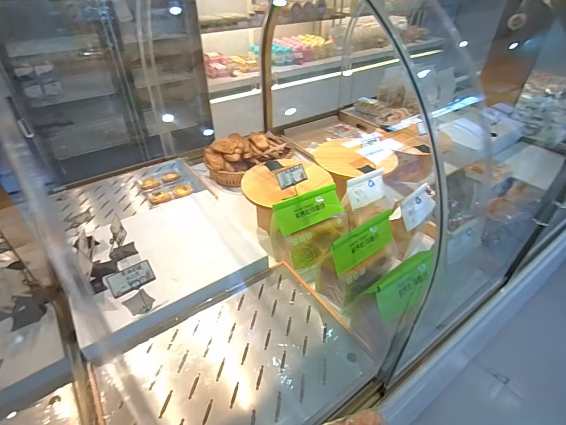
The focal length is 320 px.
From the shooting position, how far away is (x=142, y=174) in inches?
47.74

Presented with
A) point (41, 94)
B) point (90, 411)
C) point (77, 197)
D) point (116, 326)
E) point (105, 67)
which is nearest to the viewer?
point (90, 411)

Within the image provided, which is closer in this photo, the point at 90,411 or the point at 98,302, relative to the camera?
the point at 90,411

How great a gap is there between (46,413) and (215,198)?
0.685 meters

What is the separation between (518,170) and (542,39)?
19.70 inches

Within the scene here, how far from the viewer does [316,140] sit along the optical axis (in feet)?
5.156

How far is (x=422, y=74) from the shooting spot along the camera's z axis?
5.745 feet

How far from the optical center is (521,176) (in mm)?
1333

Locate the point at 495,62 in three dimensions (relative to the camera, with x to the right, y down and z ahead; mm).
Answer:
(911, -642, 1378)

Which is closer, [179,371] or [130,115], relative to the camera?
[179,371]

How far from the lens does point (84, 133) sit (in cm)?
196.4

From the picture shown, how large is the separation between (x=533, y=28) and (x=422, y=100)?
1.656ft

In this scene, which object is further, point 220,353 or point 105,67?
point 105,67

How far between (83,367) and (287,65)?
96.59 inches

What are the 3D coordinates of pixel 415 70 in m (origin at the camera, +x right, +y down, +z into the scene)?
(0.739, -0.791, 1.787)

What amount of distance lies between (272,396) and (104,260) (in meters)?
0.531

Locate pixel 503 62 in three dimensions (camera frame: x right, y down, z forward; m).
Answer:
(0.922, -0.627, 1.344)

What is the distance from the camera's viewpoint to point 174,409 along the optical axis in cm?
58.5

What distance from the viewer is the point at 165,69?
2.137 m

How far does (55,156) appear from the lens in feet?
6.392

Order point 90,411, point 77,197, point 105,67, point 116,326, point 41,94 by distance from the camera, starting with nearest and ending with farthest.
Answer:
point 90,411
point 116,326
point 77,197
point 41,94
point 105,67

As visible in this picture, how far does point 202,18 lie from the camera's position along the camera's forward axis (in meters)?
2.003

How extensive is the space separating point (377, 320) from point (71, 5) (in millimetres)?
2348
